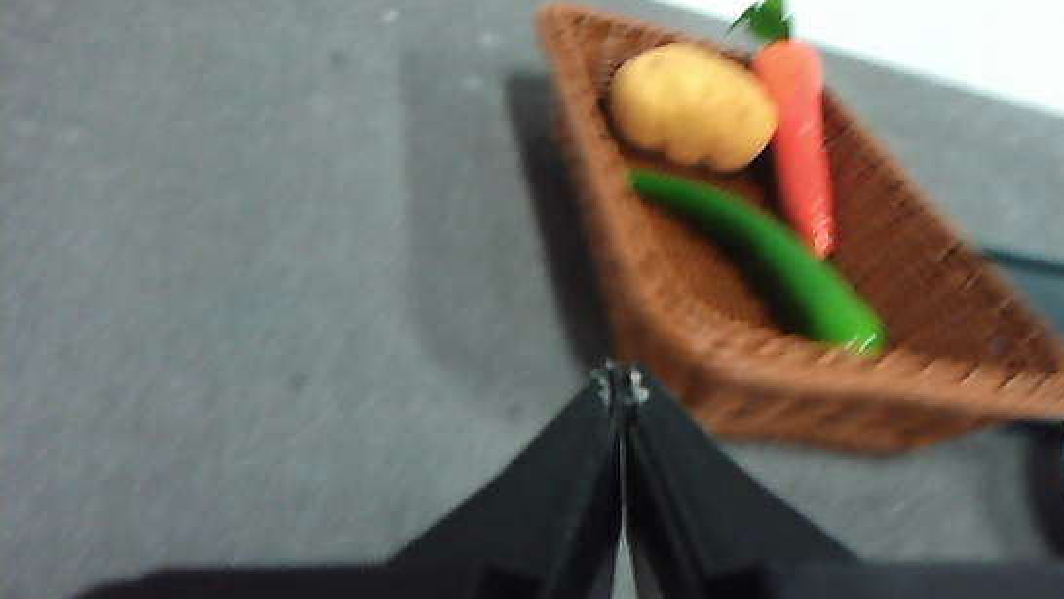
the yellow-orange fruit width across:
9.1 cm
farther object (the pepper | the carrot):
the carrot
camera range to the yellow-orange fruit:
45.4 cm
